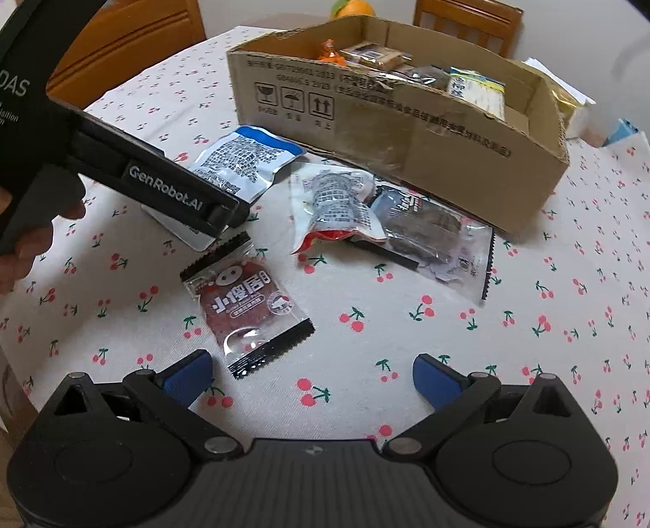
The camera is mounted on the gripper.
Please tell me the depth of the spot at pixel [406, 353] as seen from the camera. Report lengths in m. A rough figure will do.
Approx. 0.15 meters.
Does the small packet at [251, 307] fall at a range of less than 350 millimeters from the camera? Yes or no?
Yes.
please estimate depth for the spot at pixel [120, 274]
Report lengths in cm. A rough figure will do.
Approx. 17 centimeters.
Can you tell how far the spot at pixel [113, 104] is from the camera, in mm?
Approx. 304 millimeters.
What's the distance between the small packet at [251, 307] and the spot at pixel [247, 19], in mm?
Approx. 1853 millimeters.
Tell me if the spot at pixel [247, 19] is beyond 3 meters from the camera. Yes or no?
No.
